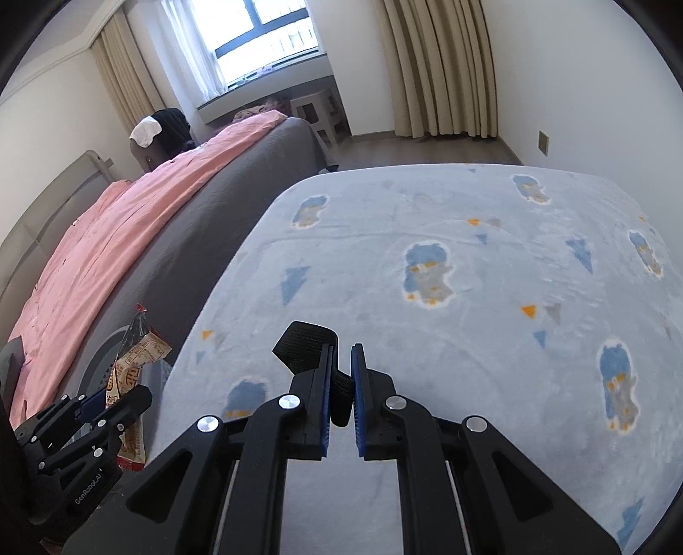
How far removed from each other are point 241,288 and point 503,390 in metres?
0.299

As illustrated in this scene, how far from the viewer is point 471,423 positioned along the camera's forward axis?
0.199 feet

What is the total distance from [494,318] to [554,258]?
0.114 metres

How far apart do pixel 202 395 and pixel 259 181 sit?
2.109 feet

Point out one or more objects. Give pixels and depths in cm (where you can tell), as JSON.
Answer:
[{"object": "bin", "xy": [107, 350]}, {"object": "rug", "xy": [470, 278], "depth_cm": 23.2}, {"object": "wrapper", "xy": [132, 363], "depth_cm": 13.2}]

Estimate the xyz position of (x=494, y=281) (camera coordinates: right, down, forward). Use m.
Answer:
(0.145, -0.005, 0.222)

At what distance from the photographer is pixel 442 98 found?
1234mm

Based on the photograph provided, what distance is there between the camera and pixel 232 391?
219 mm

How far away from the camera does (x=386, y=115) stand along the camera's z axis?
154.2 cm

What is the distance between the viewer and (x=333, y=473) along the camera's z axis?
154 millimetres

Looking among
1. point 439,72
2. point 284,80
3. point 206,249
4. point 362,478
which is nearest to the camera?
point 362,478

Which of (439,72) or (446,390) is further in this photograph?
(439,72)

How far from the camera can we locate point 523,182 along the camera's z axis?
0.309 metres

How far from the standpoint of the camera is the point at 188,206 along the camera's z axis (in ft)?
1.758

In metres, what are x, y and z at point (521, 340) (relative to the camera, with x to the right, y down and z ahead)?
(0.148, 0.045, 0.177)

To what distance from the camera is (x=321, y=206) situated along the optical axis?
38.5 centimetres

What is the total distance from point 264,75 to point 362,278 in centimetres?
223.8

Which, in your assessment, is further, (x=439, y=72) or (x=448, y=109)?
(x=448, y=109)
